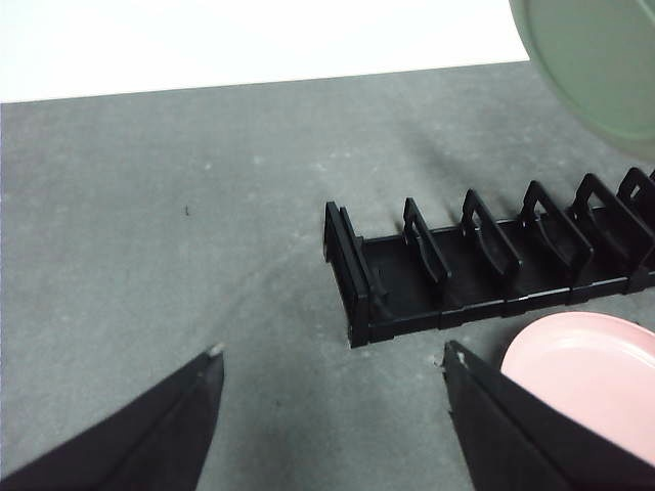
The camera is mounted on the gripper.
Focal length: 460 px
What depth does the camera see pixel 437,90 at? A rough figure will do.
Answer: That's 76 centimetres.
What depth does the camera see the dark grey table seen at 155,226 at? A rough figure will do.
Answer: That's 53 centimetres.
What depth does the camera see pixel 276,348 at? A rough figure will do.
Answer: That's 43 centimetres.
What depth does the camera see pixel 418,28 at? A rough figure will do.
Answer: That's 75 centimetres.
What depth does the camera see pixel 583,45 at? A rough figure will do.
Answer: That's 27 centimetres.
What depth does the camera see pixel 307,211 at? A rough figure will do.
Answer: That's 56 centimetres.
